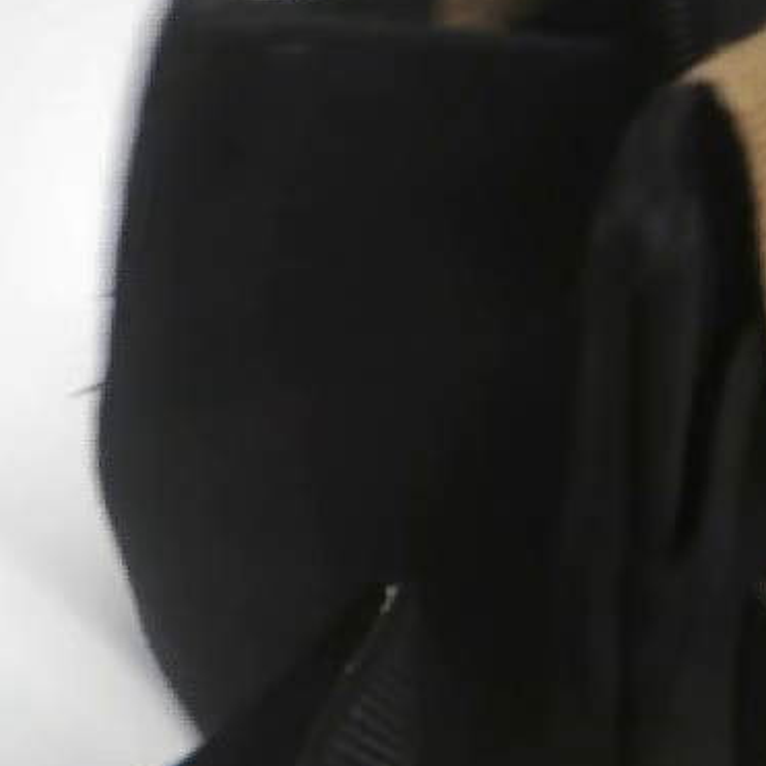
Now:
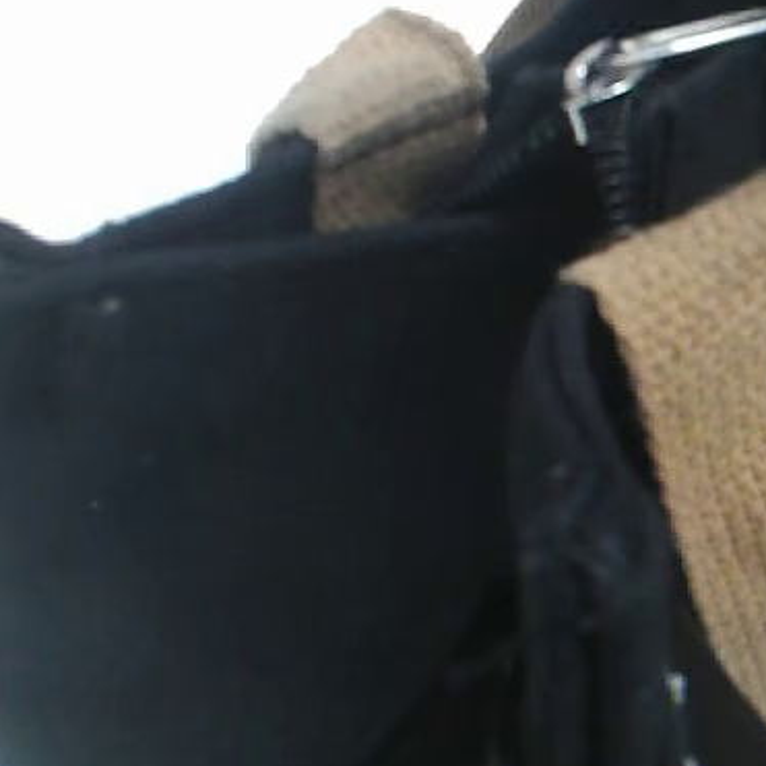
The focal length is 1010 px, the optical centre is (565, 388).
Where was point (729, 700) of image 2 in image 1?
on the gripper
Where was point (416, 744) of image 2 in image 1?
on the gripper
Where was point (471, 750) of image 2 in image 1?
on the gripper
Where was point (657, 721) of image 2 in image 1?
on the gripper
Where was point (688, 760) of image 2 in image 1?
on the gripper
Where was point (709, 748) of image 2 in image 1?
on the gripper
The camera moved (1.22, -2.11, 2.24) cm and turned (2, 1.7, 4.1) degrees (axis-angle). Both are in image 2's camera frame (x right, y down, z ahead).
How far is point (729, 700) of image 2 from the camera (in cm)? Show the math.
In image 1: it moves with the camera, so can't triangulate
Estimated depth ≈ 9.1 cm
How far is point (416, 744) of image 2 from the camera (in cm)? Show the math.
In image 1: it moves with the camera, so can't triangulate
Estimated depth ≈ 8.2 cm
